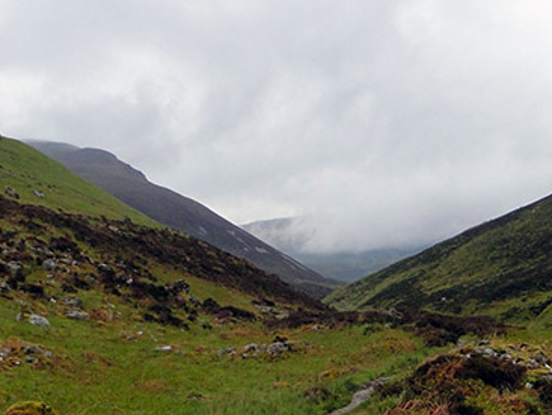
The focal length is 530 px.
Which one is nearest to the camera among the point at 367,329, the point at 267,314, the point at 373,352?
the point at 373,352

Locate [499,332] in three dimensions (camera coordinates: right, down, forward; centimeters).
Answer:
(1683, 948, 3759)

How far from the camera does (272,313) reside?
57.1 meters

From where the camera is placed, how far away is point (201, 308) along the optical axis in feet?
160

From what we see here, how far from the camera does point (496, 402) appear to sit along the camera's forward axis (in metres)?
17.8

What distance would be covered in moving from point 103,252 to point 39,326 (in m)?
22.1

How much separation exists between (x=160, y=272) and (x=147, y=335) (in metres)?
19.6

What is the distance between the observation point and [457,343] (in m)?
36.9

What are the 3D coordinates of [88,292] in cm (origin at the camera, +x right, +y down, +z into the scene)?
(-1382, 653, 4050)

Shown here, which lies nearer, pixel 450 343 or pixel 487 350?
pixel 487 350

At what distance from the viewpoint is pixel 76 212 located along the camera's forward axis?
68.1 meters

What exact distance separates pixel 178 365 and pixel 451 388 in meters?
16.5

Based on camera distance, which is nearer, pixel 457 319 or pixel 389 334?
pixel 389 334

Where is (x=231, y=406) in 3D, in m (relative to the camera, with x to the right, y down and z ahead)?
(-1.90, 8.82, 22.76)

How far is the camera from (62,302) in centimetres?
3690

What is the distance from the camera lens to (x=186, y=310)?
45964 mm

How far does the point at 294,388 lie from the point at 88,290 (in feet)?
69.7

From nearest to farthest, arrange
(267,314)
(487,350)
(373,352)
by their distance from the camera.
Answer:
1. (487,350)
2. (373,352)
3. (267,314)

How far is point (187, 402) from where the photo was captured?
77.5ft

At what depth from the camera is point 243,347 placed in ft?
118

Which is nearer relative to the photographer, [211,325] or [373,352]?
[373,352]

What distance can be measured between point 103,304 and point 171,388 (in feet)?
52.5

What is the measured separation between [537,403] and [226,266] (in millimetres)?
55949
